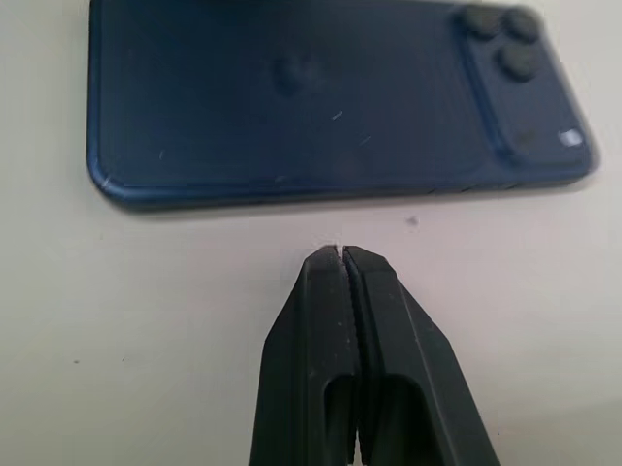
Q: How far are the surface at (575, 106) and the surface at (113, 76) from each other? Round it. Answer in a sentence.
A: Going straight from the surface at (575, 106) to the surface at (113, 76) covers 17 cm.
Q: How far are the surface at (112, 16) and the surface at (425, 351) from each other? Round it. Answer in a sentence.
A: Going straight from the surface at (112, 16) to the surface at (425, 351) covers 12 cm.
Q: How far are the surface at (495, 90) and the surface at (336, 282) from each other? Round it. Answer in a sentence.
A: Going straight from the surface at (495, 90) to the surface at (336, 282) covers 12 cm.
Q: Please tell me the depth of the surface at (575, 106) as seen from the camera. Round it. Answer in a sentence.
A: The photo places the surface at (575, 106) at a depth of 16 cm.
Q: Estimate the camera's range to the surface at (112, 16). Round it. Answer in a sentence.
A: From where the picture was taken, the surface at (112, 16) is about 11 cm away.
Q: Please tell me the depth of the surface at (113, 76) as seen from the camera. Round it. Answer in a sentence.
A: The surface at (113, 76) lies at roughly 10 cm from the camera.
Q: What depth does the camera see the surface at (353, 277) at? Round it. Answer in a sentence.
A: Seen from the camera, the surface at (353, 277) lies at a depth of 8 cm.
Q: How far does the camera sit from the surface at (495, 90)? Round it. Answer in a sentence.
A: By my estimate, the surface at (495, 90) is 14 cm from the camera.
